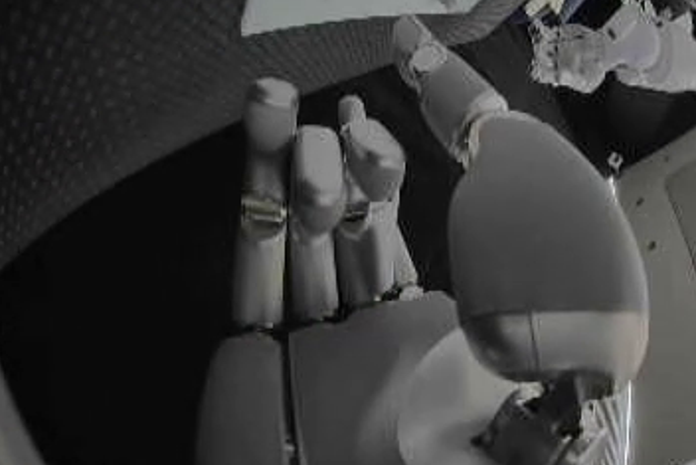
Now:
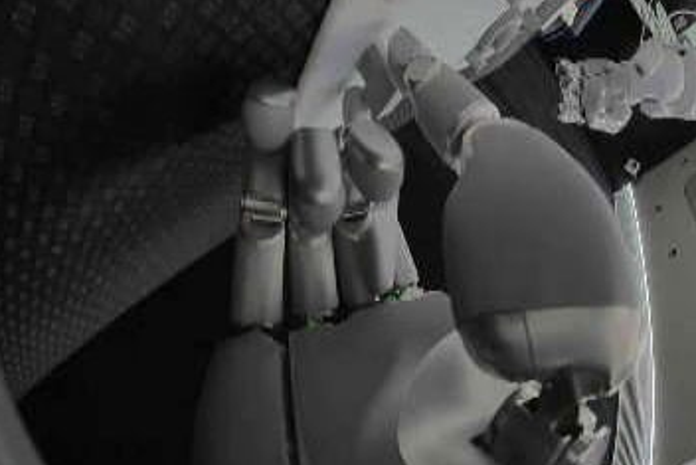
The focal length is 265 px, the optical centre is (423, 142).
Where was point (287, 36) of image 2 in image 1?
out of view
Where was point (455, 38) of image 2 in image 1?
out of view
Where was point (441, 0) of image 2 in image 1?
out of view
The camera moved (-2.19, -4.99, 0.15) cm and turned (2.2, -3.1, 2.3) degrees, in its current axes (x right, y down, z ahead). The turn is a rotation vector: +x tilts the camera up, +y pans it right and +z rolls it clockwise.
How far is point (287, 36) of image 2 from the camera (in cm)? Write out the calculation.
Same point in image 1: out of view, so can't triangulate
Estimated depth ≈ 8.9 cm
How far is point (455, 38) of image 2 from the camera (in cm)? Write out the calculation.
Same point in image 1: out of view, so can't triangulate
Estimated depth ≈ 20.6 cm
